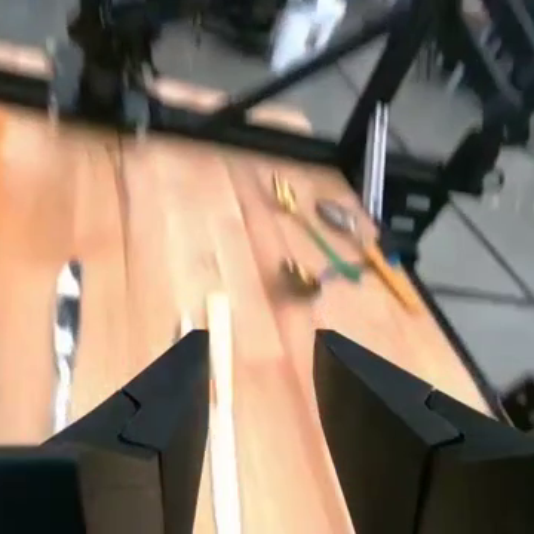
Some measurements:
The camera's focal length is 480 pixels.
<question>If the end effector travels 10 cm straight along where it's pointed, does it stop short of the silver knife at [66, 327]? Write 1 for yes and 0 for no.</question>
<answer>1</answer>
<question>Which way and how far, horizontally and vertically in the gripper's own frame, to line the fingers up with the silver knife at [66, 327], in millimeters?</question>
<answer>left by 128, down by 108</answer>
